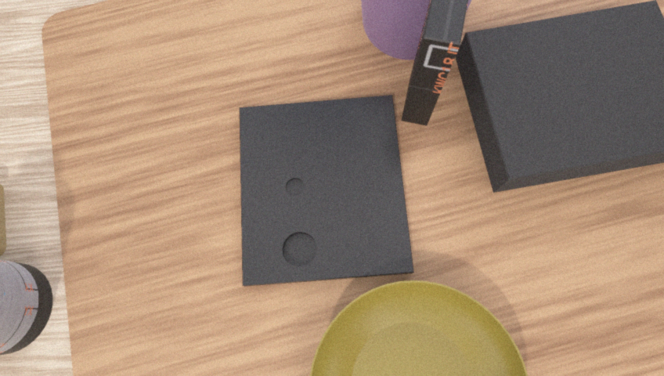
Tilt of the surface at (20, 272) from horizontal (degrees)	90
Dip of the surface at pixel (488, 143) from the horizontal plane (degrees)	90
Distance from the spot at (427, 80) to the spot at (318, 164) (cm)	9.5
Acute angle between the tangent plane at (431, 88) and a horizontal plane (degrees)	90
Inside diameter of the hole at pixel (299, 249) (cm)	2.3
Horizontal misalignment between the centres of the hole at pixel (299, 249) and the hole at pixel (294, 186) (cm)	4.4
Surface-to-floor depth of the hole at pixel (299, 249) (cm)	0.7
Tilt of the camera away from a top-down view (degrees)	16
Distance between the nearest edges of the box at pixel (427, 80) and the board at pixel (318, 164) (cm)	0.5
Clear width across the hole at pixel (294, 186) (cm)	1.3
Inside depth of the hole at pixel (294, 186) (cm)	0.3
